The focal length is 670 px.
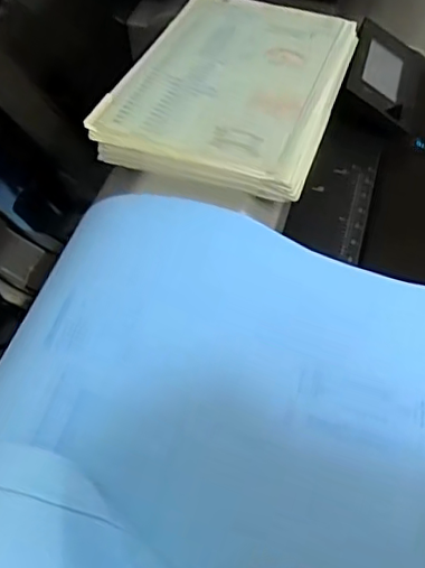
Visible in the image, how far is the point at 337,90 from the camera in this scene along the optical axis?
751mm

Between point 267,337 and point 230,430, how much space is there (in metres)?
0.100

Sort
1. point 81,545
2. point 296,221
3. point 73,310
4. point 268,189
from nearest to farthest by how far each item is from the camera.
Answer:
point 81,545, point 73,310, point 268,189, point 296,221

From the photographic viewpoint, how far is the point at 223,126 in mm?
696

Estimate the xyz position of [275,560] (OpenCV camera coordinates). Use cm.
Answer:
(4.6, 19.5, 49.3)

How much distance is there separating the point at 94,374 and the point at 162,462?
9.0 cm

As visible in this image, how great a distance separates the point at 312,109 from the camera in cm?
71.5

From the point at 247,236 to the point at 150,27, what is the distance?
711 millimetres

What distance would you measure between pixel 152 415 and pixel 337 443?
0.156m

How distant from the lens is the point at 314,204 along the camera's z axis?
2.493 ft

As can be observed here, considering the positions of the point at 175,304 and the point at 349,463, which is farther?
the point at 175,304

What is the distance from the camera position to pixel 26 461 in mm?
493

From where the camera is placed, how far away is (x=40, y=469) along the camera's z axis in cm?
48.9

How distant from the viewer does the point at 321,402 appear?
590mm

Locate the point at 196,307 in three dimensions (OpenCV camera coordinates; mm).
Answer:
(-14, 20, 618)

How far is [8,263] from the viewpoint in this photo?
712 millimetres

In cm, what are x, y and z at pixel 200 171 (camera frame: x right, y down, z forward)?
(-1.1, -11.4, 67.9)

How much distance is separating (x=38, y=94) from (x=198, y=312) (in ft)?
1.151

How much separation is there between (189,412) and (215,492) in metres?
0.067

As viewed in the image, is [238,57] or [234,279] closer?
[234,279]

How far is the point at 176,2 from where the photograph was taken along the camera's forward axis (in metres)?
1.162

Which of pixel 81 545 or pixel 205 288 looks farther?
pixel 205 288

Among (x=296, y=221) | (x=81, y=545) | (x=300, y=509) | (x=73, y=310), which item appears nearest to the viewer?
(x=81, y=545)
